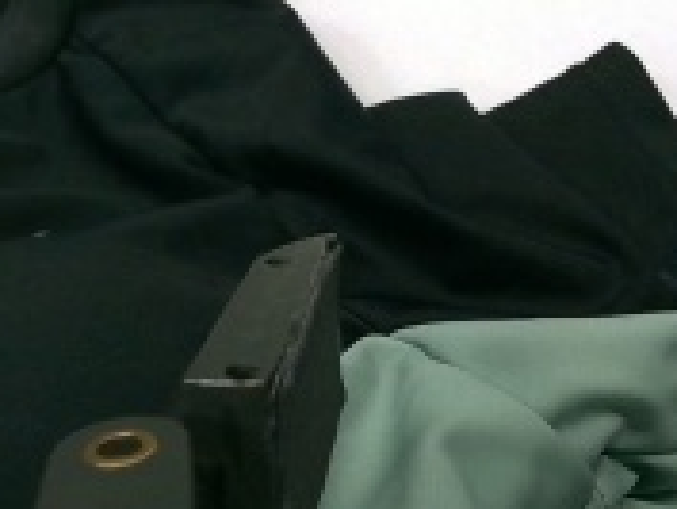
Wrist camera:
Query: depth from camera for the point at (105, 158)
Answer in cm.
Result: 19.4 centimeters.
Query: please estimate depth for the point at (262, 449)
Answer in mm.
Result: 70 millimeters.
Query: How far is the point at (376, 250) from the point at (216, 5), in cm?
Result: 8.5 centimeters.
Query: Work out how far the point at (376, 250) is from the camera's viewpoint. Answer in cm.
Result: 17.4 centimeters.
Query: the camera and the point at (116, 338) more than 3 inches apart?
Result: Yes.
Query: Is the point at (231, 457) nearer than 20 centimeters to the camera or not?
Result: Yes.
